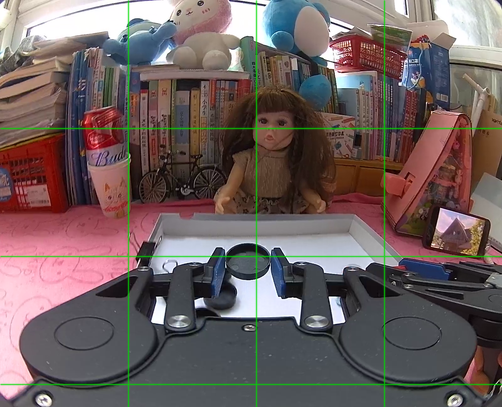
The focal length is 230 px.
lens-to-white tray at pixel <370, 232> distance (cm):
31.2
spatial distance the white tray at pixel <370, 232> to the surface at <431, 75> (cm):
59.1
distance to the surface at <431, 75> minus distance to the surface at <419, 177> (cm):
12.9
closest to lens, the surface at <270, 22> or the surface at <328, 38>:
surface at <270, 22>
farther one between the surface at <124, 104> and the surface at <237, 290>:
surface at <124, 104>
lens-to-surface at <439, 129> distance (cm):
31.4
